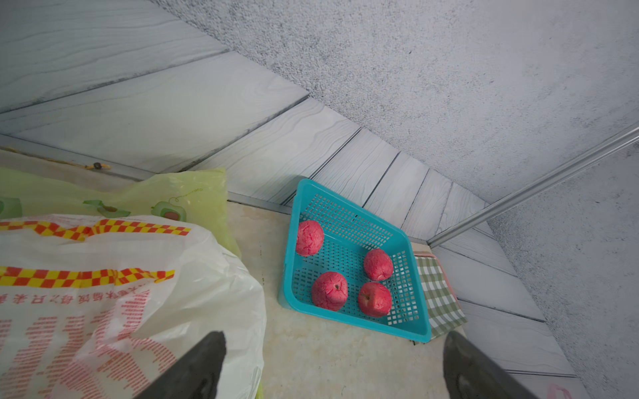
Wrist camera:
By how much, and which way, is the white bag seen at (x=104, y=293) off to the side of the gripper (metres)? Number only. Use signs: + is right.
-0.21
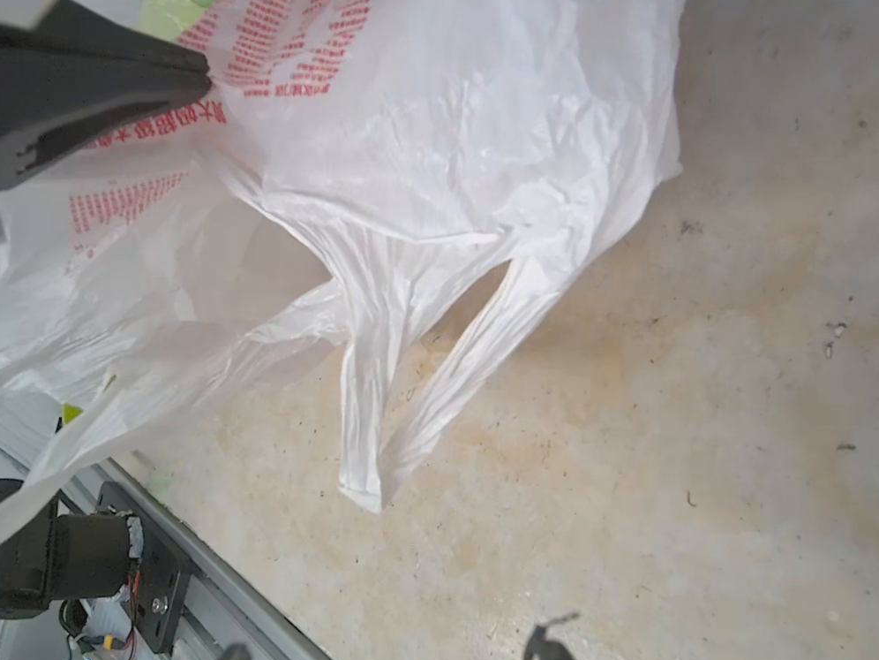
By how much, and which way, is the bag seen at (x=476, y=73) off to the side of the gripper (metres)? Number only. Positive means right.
+0.02
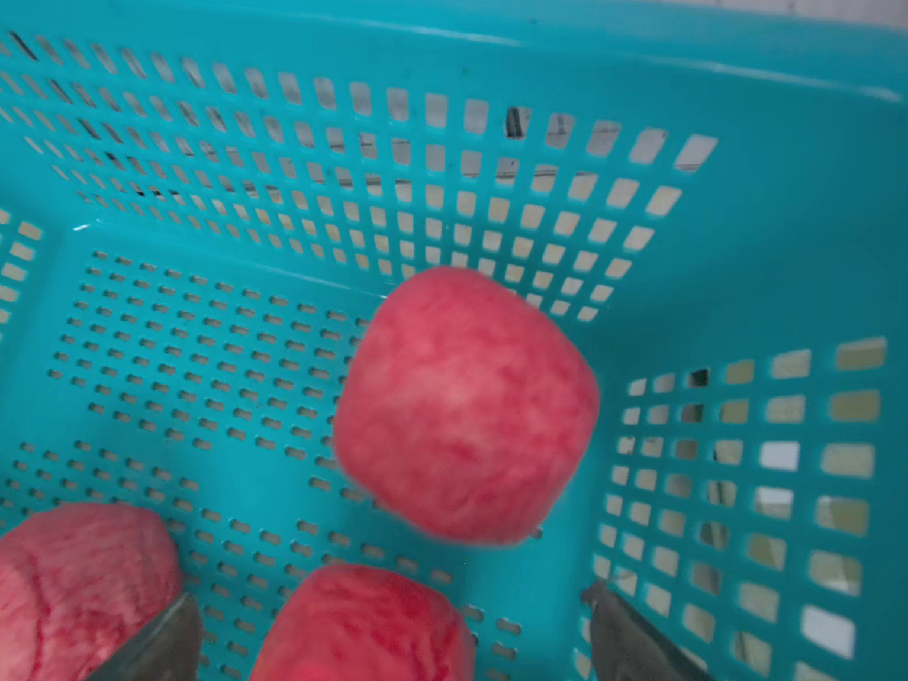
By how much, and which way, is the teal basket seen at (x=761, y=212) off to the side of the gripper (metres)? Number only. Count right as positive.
+0.09
